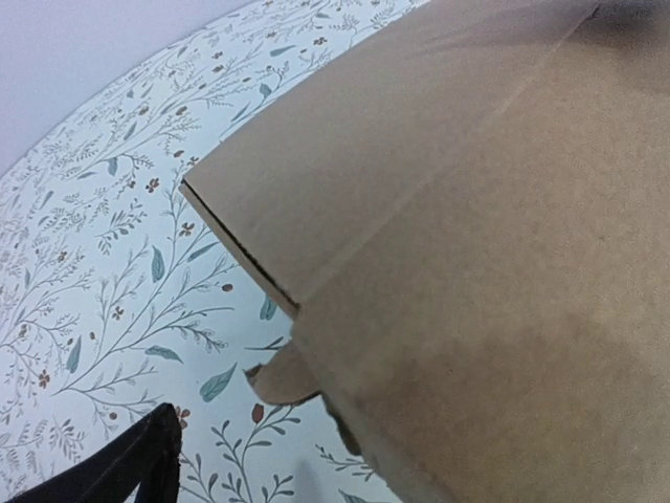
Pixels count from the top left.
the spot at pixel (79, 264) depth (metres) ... 0.28
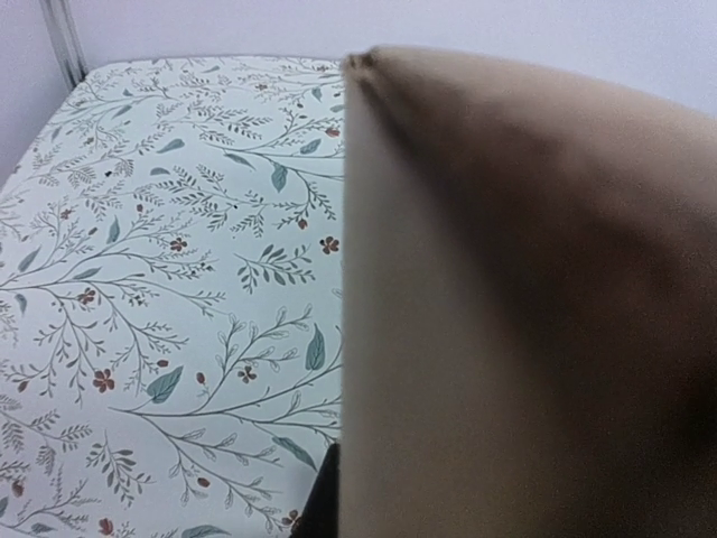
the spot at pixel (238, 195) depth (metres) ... 0.33
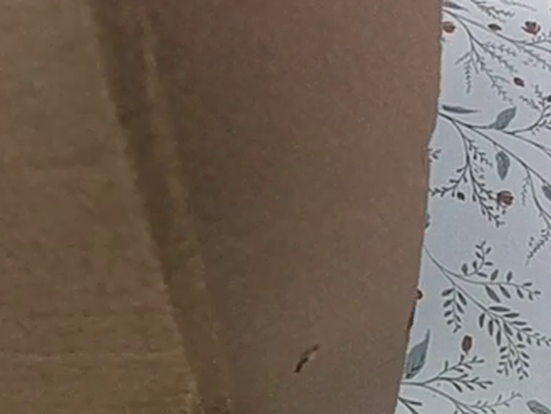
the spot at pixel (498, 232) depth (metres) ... 0.35
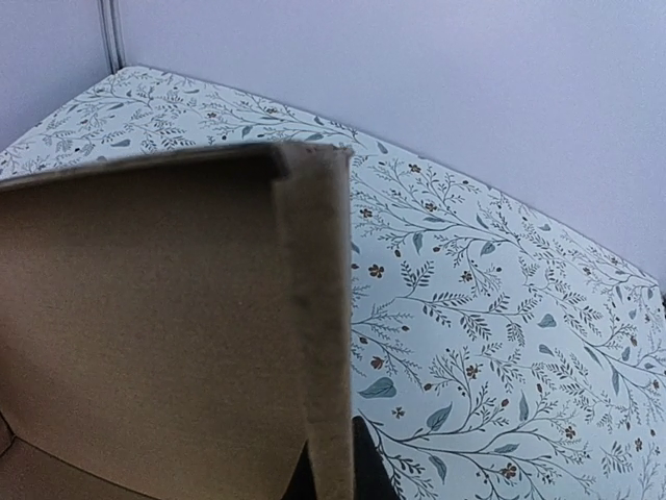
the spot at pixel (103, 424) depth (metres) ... 0.14
